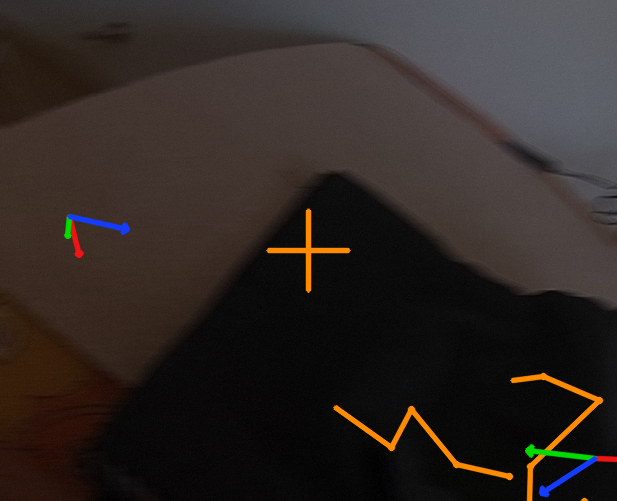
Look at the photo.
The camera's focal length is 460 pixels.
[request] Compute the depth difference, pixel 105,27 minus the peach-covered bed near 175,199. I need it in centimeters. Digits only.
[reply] 52.8
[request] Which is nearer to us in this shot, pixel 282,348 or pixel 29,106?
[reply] pixel 282,348
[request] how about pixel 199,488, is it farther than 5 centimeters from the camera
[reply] Yes.
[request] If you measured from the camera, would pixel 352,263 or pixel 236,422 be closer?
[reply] pixel 236,422
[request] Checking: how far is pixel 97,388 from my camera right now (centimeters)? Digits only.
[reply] 11.3
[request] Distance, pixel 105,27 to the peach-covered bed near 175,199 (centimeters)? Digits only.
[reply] 73.3
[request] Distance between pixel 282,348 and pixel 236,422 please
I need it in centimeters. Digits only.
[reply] 3.5
